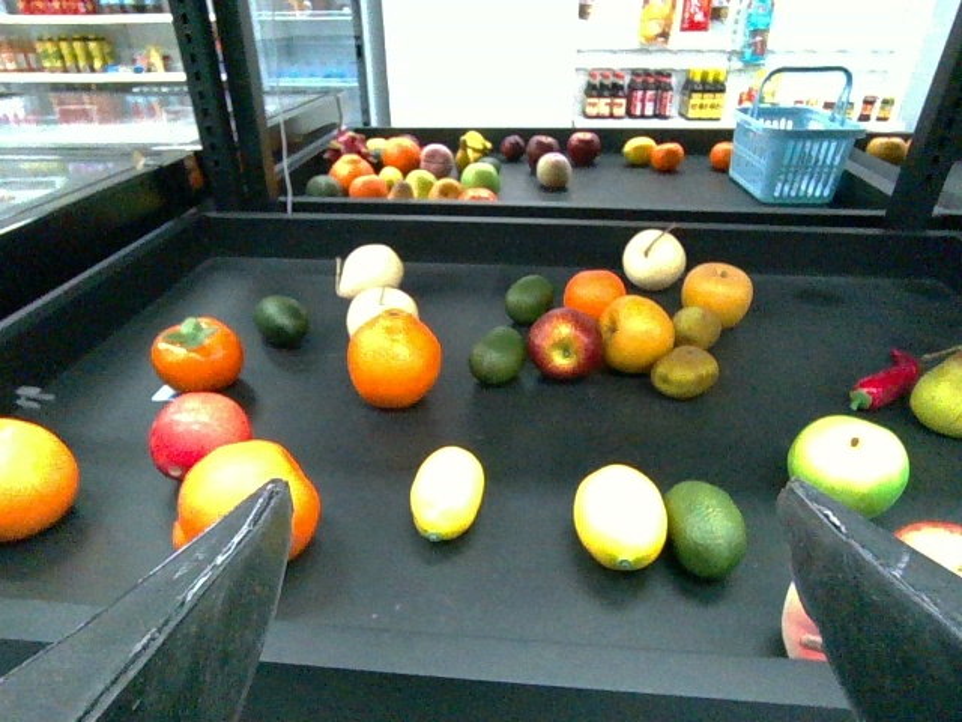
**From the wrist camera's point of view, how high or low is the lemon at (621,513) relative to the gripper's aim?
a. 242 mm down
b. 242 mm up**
a

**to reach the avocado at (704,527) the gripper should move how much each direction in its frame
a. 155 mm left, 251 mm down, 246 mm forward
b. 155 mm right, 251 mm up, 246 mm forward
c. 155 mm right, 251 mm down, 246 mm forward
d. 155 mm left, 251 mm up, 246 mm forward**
c

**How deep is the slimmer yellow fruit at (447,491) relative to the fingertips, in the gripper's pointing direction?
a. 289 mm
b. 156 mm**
a

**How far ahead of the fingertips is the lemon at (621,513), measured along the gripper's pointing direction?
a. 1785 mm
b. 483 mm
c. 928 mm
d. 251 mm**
d

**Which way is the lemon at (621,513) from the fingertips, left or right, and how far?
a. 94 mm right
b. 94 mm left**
a

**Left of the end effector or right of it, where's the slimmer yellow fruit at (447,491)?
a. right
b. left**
b

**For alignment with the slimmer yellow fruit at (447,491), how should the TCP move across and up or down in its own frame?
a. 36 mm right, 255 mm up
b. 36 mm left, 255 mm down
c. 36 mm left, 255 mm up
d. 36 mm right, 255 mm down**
b

